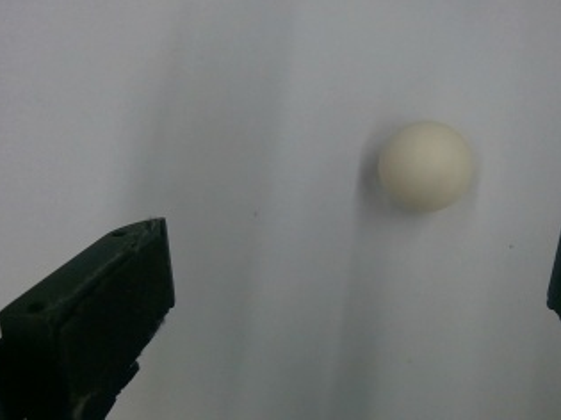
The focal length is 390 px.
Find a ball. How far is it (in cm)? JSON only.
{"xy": [424, 166], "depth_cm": 15.7}
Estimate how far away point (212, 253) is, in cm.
20.7
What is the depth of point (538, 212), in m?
0.186
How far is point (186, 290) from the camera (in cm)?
20.8
